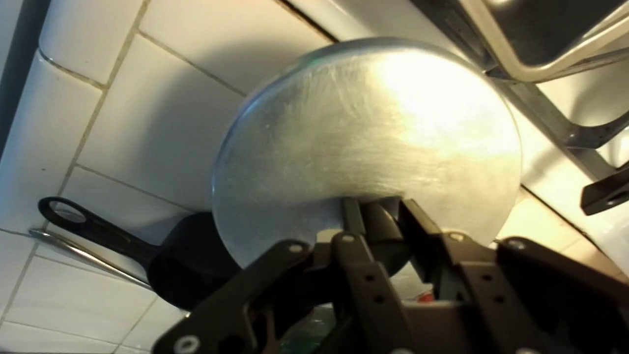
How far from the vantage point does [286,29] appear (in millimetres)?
216

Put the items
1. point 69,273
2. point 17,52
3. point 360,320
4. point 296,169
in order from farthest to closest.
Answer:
point 69,273 > point 17,52 > point 296,169 > point 360,320

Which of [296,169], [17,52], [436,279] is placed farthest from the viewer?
[17,52]

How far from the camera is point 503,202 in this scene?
18.0cm

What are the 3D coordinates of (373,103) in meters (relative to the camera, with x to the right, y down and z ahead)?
(0.023, -0.030, 0.144)

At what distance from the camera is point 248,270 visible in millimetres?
108

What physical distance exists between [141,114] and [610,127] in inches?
13.86

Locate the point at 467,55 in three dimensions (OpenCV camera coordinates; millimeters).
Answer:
(102, -84, 245)

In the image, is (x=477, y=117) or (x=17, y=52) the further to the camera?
(x=17, y=52)

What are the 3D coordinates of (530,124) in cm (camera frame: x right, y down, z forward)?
(17.3, -4.5, 29.3)

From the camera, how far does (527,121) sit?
0.290 meters

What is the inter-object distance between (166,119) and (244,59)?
0.067 metres

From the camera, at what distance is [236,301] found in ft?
0.310

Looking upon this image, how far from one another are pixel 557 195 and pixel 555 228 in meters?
0.041

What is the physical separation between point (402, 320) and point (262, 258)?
0.166 ft

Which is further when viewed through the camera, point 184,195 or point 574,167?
point 574,167

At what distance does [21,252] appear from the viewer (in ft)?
0.963

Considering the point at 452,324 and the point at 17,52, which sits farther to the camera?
the point at 17,52

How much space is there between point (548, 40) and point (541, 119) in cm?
12.9

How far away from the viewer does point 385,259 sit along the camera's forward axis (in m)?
0.147

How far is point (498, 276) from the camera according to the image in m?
0.098

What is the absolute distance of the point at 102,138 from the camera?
0.241 metres

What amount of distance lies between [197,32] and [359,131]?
4.91 inches
